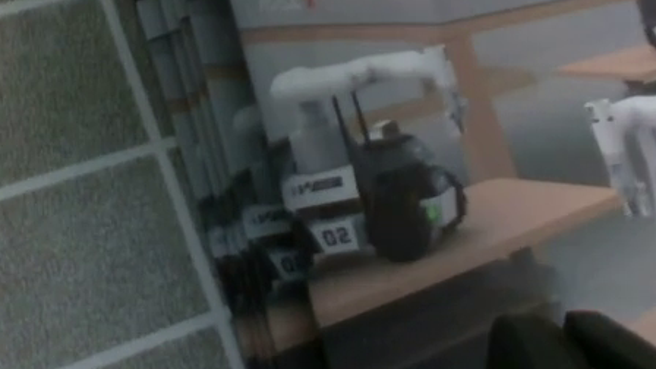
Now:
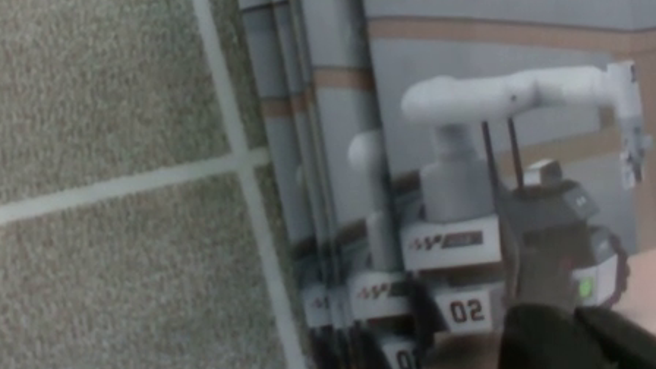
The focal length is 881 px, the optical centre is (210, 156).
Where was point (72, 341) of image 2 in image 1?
[47, 279]
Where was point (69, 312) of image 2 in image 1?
[43, 259]
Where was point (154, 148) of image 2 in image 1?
[94, 143]
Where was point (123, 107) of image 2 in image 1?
[70, 116]
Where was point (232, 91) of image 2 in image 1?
[147, 98]
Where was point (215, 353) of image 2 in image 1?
[149, 280]
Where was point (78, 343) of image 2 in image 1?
[51, 280]
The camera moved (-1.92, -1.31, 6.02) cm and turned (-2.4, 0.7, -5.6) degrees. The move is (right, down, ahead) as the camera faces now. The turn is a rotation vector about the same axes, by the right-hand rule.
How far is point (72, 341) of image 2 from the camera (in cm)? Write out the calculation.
Match in image 1: (47, 279)
Lens distortion: small
Without the rotation = (47, 279) rotated by (2.4, -0.7, 5.6) degrees = (27, 225)
Parallax in y = 225 - 341 = -116 px
Pixels from centre = 225 - 156 = 69 px
Depth = (focal length * move down - pixels from centre * move ahead) / parallax = (881 * (-1.31) - 69 * 6.02) / (-116) = (-1154.11 - 415.38) / (-116) = -1569.49 / (-116) = 13.5 cm
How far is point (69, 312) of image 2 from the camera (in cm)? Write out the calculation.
Match in image 1: (43, 259)
Lens distortion: small
Without the rotation = (43, 259) rotated by (2.4, -0.7, 5.6) degrees = (25, 205)
Parallax in y = 205 - 312 = -107 px
Pixels from centre = 205 - 156 = 49 px
Depth = (focal length * move down - pixels from centre * move ahead) / parallax = (881 * (-1.31) - 49 * 6.02) / (-107) = (-1154.11 - 294.98) / (-107) = -1449.09 / (-107) = 13.5 cm
